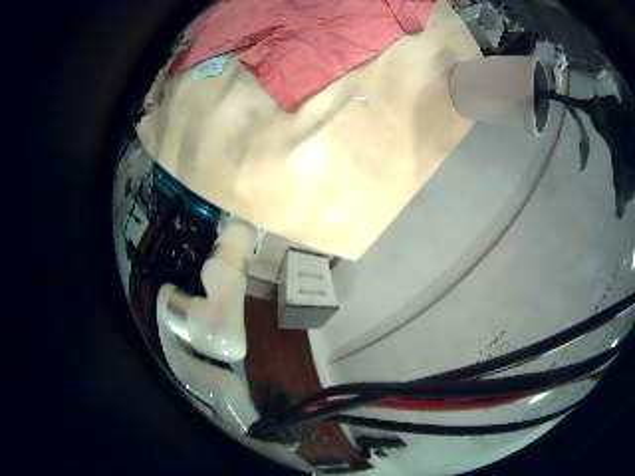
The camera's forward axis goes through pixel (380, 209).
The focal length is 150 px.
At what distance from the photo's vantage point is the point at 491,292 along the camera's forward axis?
1.621 feet

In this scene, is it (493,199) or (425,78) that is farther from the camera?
(493,199)

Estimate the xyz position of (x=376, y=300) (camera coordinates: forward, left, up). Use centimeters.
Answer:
(89.0, 3.2, -60.2)

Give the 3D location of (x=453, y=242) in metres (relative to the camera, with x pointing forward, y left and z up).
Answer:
(0.721, -0.379, -0.175)

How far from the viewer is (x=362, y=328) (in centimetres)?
85.2

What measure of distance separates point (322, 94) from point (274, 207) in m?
0.249

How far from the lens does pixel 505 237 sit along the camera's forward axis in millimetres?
546

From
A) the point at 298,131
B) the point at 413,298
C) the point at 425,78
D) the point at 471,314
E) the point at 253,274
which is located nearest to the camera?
the point at 298,131

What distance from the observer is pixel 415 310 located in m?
0.698

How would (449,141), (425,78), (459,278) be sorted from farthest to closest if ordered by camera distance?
(459,278), (449,141), (425,78)

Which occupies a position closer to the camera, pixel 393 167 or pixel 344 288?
pixel 393 167

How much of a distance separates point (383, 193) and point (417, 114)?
21.0 centimetres

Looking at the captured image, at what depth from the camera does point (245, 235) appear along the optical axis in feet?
0.823

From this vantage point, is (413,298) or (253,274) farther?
(253,274)

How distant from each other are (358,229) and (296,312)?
91.9cm

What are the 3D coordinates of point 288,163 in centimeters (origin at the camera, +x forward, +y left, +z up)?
(25.4, 17.9, 8.9)

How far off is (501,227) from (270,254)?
172.5 cm

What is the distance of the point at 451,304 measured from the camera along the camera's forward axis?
586 millimetres

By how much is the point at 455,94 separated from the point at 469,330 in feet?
2.828

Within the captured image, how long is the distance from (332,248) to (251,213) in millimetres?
233

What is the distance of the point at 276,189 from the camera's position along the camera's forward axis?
0.268 m

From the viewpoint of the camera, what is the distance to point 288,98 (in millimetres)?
178

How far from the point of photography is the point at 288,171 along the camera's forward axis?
26.2 centimetres
